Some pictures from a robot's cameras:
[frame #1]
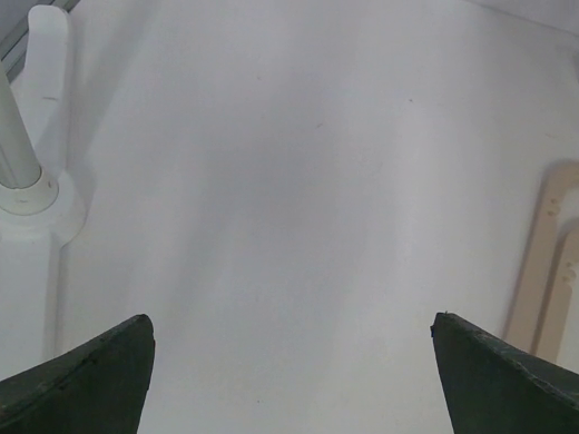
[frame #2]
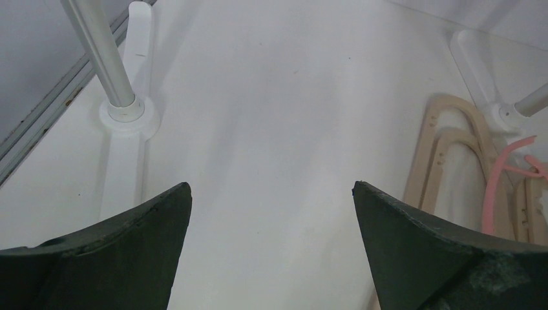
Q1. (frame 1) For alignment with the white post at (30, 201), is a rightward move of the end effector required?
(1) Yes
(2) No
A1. 2

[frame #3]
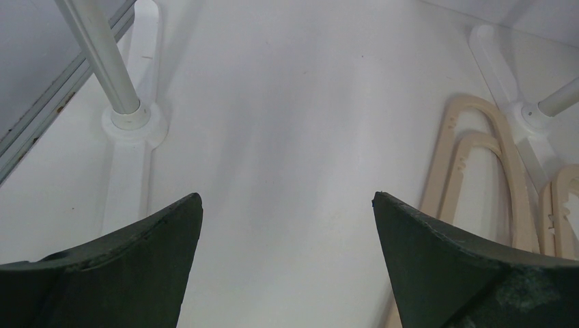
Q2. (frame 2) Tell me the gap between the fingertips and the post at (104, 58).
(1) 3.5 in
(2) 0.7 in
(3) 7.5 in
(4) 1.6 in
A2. 3

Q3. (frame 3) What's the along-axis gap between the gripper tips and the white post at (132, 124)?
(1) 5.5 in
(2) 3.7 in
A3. 1

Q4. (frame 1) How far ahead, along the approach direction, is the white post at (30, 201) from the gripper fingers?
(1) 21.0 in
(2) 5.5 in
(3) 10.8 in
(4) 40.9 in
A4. 2

